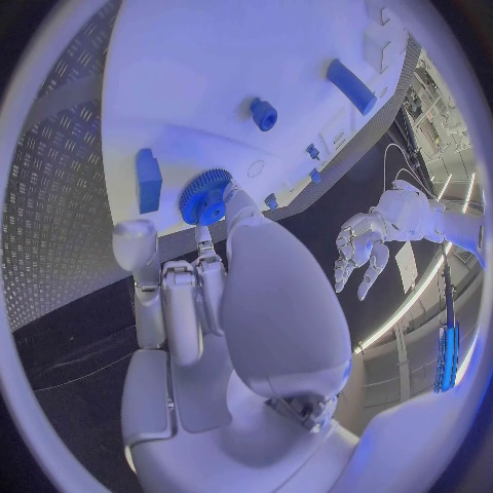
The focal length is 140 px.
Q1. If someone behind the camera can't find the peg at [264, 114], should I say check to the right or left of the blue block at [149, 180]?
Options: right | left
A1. right

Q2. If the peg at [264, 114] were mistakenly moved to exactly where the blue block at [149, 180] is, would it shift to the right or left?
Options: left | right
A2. left

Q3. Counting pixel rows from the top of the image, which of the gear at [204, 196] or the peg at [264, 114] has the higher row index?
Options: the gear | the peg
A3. the gear

